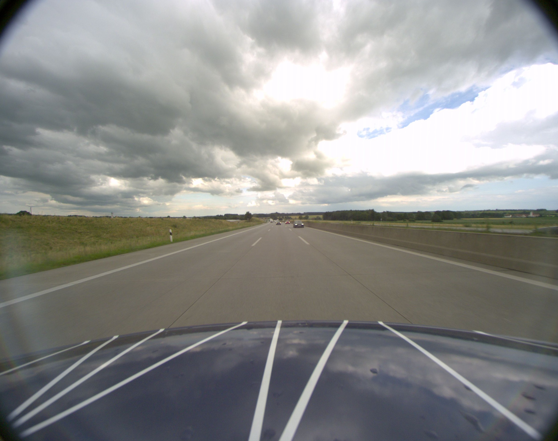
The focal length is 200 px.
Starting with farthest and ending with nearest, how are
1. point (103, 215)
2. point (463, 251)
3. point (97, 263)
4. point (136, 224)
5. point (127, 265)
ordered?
point (136, 224) > point (103, 215) > point (97, 263) > point (127, 265) > point (463, 251)

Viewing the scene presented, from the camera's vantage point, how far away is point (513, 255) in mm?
5216

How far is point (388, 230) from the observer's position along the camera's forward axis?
11424mm

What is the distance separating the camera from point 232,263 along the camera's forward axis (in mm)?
7757

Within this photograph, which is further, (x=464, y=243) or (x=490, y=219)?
(x=490, y=219)

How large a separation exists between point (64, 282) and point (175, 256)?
430cm

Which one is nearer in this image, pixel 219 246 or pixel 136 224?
pixel 219 246

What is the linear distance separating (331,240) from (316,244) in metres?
2.75

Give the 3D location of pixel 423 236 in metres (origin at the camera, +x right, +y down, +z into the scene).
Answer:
(6.25, 0.62, 8.57)

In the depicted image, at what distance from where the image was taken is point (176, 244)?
1533 centimetres

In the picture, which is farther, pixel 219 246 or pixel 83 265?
pixel 219 246

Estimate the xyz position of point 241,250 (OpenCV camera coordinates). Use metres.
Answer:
(-2.21, 1.58, 11.35)

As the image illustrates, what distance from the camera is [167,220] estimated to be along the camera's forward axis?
2193 inches

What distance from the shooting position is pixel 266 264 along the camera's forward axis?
7439mm

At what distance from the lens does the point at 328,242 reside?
44.2 feet

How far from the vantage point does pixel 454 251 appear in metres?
7.04

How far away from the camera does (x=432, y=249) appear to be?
794 cm

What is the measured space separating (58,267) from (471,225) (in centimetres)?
3885

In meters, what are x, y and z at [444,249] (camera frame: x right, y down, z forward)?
(6.20, 1.01, 7.38)

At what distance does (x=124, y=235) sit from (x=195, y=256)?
3098 centimetres

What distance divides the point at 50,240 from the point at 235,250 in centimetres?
2600

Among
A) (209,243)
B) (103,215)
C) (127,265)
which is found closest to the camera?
(127,265)

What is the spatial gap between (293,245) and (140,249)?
953cm
